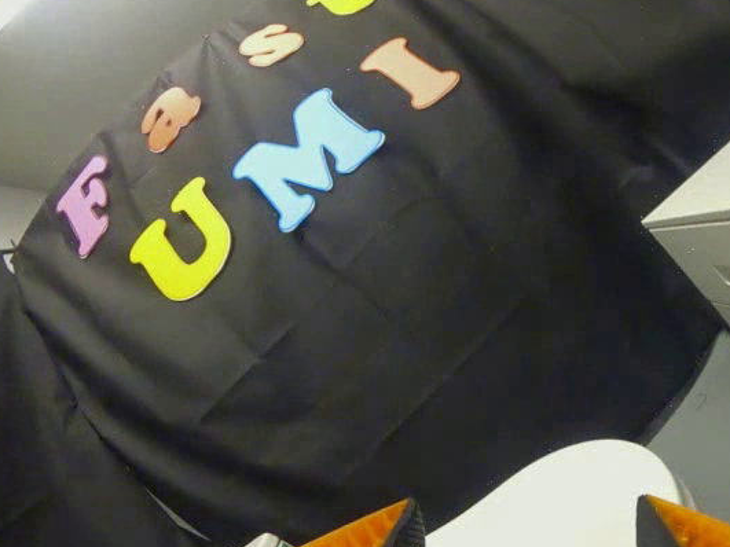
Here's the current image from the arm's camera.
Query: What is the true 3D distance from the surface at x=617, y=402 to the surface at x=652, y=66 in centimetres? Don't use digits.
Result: Ninety-nine centimetres
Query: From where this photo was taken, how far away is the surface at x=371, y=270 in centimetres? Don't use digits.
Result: One hundred twelve centimetres
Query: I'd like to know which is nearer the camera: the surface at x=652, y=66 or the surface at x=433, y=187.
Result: The surface at x=652, y=66
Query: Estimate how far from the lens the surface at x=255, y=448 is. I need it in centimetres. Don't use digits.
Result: One hundred eight centimetres
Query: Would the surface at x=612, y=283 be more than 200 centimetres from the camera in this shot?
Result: No
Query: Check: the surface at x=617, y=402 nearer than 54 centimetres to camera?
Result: No
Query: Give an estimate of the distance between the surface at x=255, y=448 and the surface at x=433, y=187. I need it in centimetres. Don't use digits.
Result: Ninety centimetres
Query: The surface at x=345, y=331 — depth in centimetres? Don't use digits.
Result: One hundred eleven centimetres
